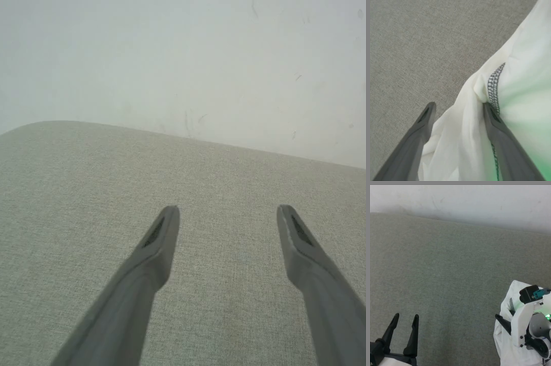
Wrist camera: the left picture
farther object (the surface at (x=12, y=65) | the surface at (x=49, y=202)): the surface at (x=12, y=65)
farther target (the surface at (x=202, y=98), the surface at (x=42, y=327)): the surface at (x=202, y=98)
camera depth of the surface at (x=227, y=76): 54 centimeters
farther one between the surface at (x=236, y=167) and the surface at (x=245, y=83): the surface at (x=245, y=83)
